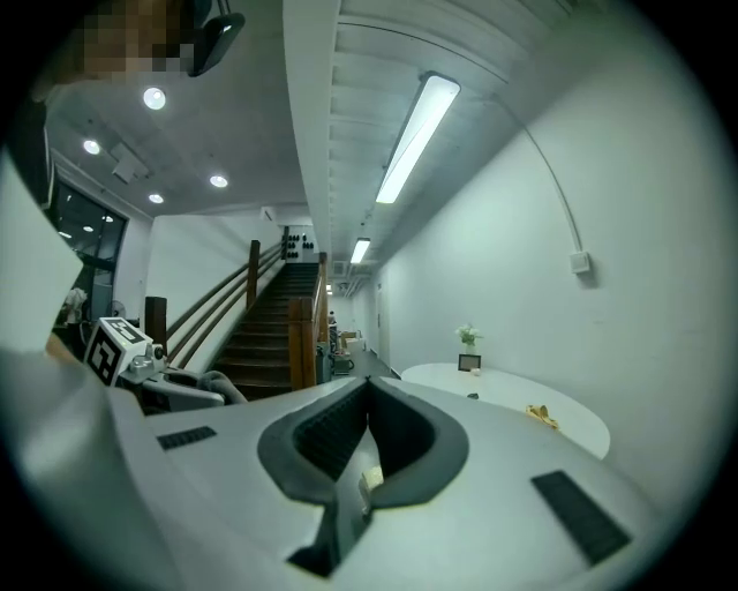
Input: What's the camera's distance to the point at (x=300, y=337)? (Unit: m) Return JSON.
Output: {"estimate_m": 1.09}
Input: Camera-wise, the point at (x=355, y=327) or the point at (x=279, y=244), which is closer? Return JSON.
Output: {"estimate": "point at (x=279, y=244)"}
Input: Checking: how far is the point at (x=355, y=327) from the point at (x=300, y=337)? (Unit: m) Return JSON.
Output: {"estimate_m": 5.31}
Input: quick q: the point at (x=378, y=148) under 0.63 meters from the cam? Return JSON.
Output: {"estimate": false}
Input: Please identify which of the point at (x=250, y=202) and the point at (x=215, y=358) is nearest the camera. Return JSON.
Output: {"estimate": "point at (x=215, y=358)"}
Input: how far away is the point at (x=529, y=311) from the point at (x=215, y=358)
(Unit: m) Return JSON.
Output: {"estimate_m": 3.06}
